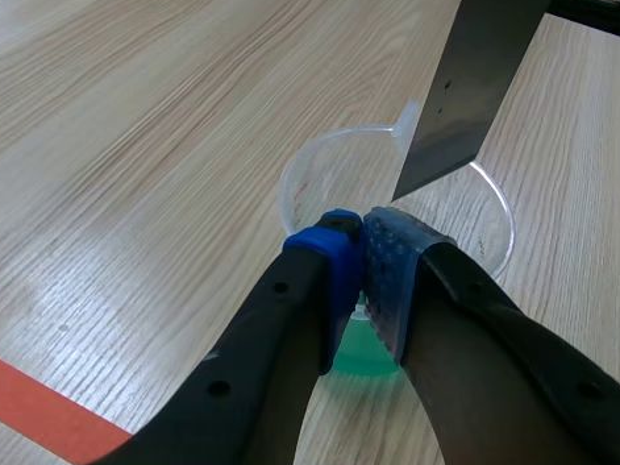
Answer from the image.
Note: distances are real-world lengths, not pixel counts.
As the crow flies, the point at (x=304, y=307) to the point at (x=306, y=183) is 13.8 cm.
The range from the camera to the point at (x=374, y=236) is 12.2 cm.
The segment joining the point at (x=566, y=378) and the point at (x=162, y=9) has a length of 45.8 cm.
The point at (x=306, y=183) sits 22.3 cm from the camera.
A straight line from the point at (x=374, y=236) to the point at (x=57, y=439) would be 17.6 cm long.
